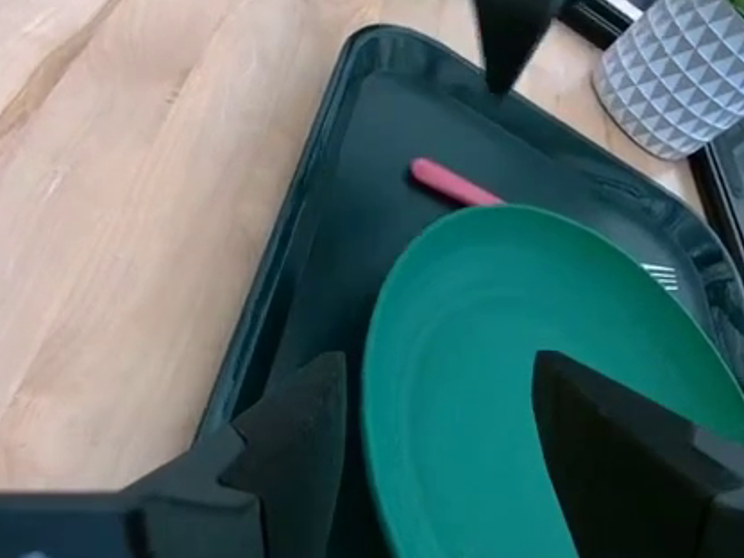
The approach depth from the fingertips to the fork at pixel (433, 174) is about 9.6 inches.
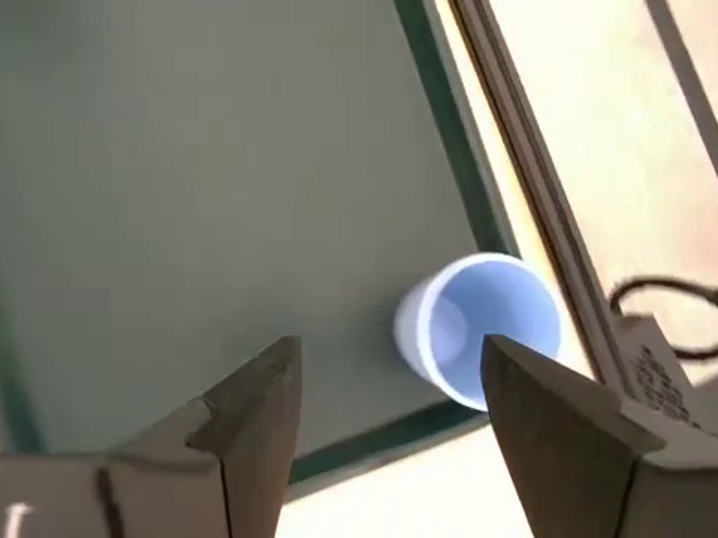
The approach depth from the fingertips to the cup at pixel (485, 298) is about 6.5 inches.
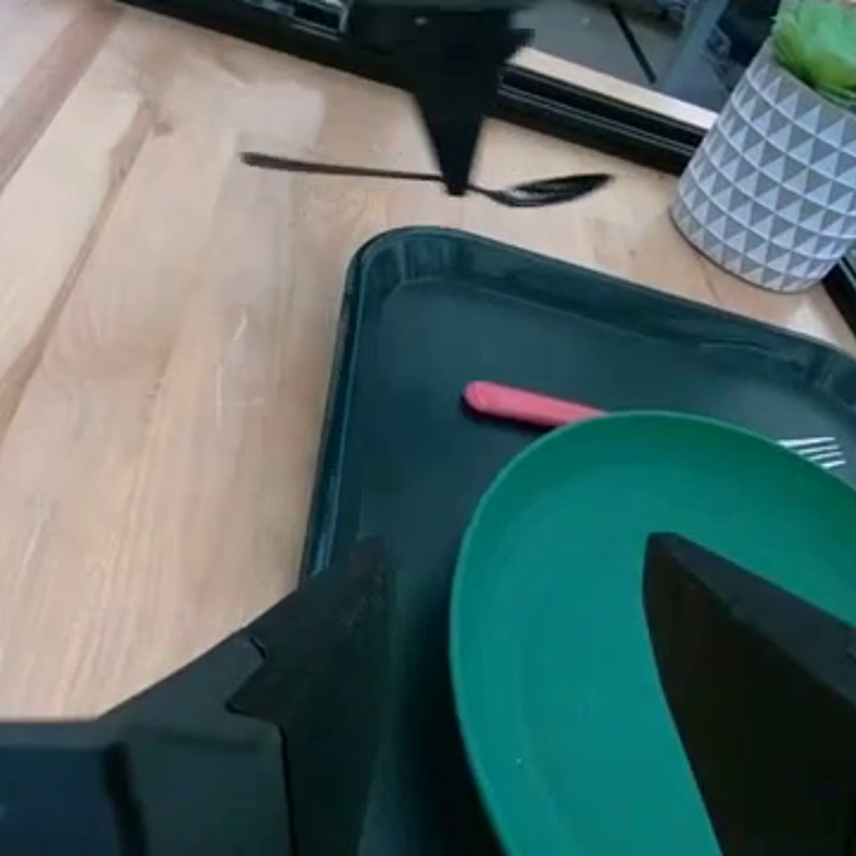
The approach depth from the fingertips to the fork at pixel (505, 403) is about 9.6 inches.
